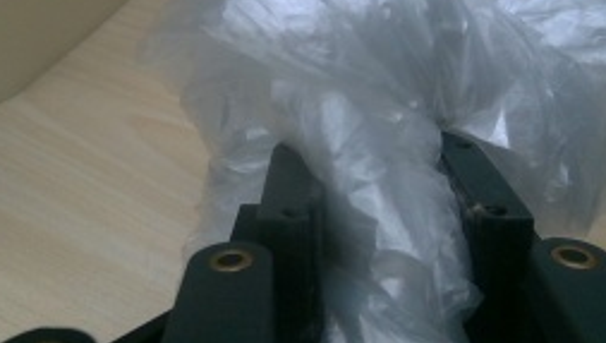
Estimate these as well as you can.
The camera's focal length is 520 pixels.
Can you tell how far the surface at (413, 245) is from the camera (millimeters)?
The camera is 79 mm from the surface at (413, 245).
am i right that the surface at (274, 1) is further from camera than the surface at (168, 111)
No.
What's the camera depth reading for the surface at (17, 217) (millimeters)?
Somewhere near 216 mm.
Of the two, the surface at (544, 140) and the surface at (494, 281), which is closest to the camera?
Pretty sure it's the surface at (494, 281).
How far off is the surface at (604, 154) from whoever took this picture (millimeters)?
Close to 121 mm.
